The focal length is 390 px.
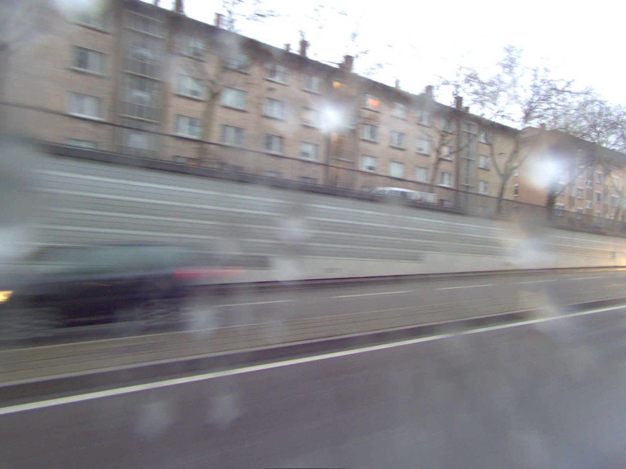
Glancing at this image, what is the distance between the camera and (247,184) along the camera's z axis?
14.2m

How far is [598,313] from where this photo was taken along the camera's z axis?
812cm

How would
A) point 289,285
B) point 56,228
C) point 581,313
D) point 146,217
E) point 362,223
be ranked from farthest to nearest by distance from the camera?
point 362,223 > point 289,285 > point 146,217 > point 56,228 > point 581,313

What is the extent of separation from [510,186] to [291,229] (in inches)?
1555

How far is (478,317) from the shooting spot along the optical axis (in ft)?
22.0

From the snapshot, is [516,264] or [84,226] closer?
[84,226]

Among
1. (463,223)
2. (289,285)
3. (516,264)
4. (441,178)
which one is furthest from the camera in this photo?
(441,178)

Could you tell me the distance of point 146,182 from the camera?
12413mm

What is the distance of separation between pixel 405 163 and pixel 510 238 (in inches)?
651

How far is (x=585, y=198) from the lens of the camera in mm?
55841

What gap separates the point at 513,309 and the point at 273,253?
921cm

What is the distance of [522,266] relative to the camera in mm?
23346

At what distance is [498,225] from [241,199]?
15547mm

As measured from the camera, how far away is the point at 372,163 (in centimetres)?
3553

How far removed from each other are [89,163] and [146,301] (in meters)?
7.42

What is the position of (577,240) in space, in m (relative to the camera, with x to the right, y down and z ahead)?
(18.22, 0.37, 26.86)

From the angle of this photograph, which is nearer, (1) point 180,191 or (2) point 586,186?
(1) point 180,191

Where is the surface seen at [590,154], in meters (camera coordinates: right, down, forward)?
(24.68, -6.86, 34.71)

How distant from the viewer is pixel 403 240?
59.8ft

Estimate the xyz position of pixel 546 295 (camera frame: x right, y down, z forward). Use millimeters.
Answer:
(5325, 1333, 8872)

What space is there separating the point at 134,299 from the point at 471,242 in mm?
18632

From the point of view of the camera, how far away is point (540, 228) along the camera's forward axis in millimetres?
24367

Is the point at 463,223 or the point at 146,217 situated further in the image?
the point at 463,223
